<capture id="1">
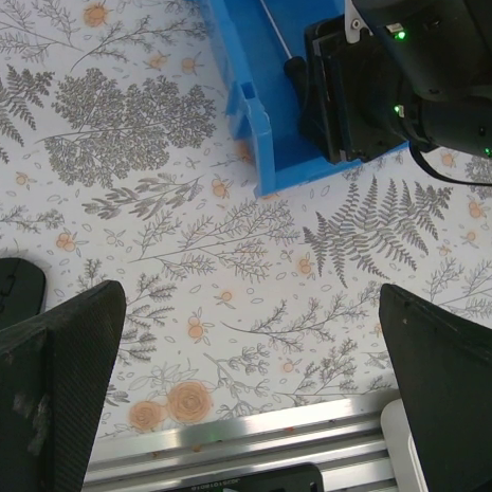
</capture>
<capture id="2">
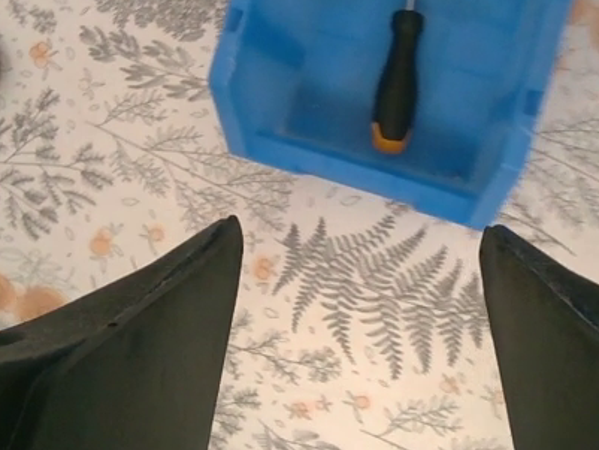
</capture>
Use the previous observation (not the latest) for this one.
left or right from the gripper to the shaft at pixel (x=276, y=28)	right
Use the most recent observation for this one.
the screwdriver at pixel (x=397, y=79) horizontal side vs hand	right
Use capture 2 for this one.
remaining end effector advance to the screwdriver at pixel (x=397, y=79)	0.185m
